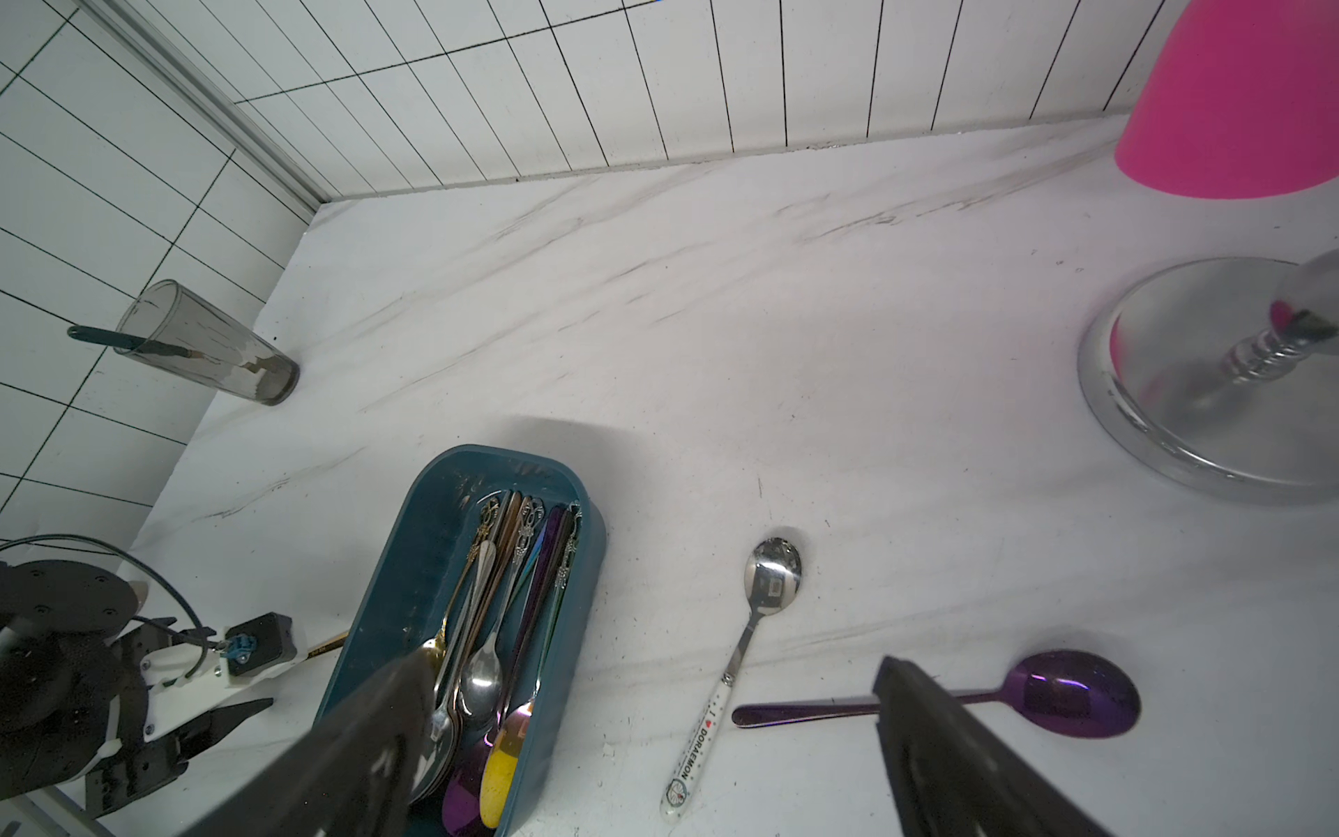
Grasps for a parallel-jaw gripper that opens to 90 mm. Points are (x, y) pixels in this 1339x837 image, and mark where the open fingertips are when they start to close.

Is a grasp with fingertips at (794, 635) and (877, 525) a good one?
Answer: No

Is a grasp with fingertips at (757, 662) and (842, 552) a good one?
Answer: No

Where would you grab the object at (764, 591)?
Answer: [[730, 605], [815, 552]]

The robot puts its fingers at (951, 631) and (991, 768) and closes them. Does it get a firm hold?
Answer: No

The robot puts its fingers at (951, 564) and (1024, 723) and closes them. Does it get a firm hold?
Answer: No

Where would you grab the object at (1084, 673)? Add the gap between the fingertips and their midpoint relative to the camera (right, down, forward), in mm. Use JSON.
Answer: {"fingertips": [[1035, 628], [1086, 760]], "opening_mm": 59, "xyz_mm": [224, 138, 255]}

